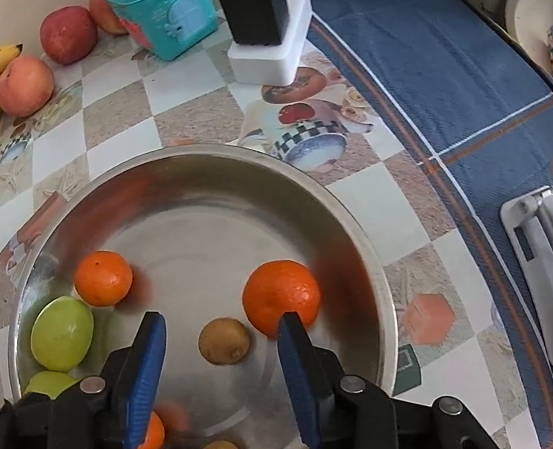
[request] What's the length of the vector from the surface at (227, 188) to the surface at (80, 172)?
a) 139 millimeters
b) 269 millimeters
c) 72 millimeters
[reply] a)
[request] Could you check if the surface at (169, 1) is closer to the camera than 400 millimeters?
a) No
b) Yes
[reply] b)
[request] In this picture, how far from the camera is the surface at (155, 105)?
a) 408 millimeters
b) 262 millimeters
c) 635 millimeters
d) 988 millimeters
[reply] b)
[request] Which one is deeper in the image, the surface at (402, 146) or the surface at (294, 289)?
a) the surface at (294, 289)
b) the surface at (402, 146)
[reply] b)
[request] depth of the surface at (80, 172)
a) 28 millimeters
b) 58 millimeters
c) 246 millimeters
d) 120 millimeters
[reply] c)
